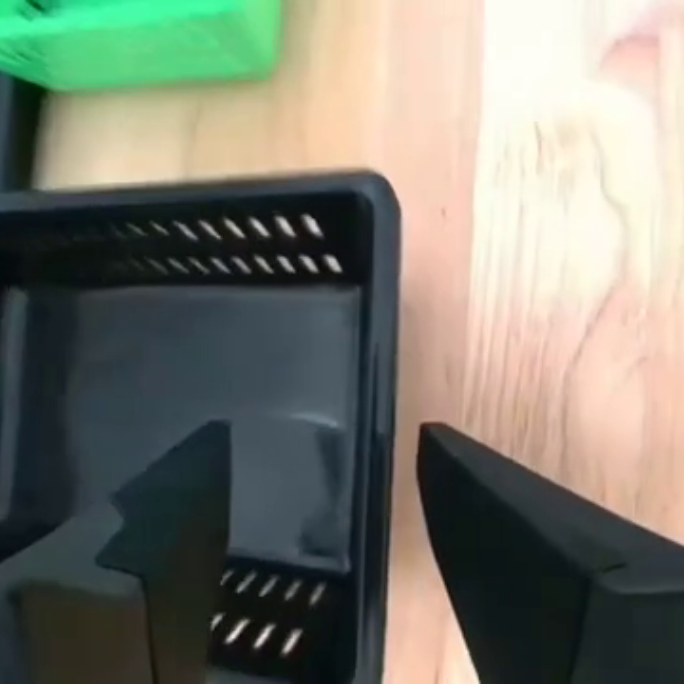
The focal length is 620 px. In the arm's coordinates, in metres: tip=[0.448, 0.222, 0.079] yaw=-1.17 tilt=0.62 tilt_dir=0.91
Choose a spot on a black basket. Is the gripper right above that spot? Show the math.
Black basket: pixel (116, 380)
Going straight down, the gripper lands at: (346, 455)
Offset right in the picture ≈ -0.085 m
Offset up in the picture ≈ 0.025 m
Picture right, in the arm's axes = (cos(yaw), sin(yaw)) = (cos(-1.17), sin(-1.17)) = (0.390, -0.921)
Picture up, in the arm's axes = (-sin(yaw), cos(yaw)) = (0.921, 0.390)
Move = offset right × picture right + offset up × picture up = -0.085 × (0.390, -0.921) + 0.025 × (0.921, 0.390) = (-0.010, 0.088) m
Goal = tip + move = (0.448, 0.222) + (-0.010, 0.088) = (0.438, 0.310) m
Length of the move = √((-0.010)² + 0.088²) = 0.089 m
Lined up (within 0.02 m)? 0.089 ≥ 0.02, so no
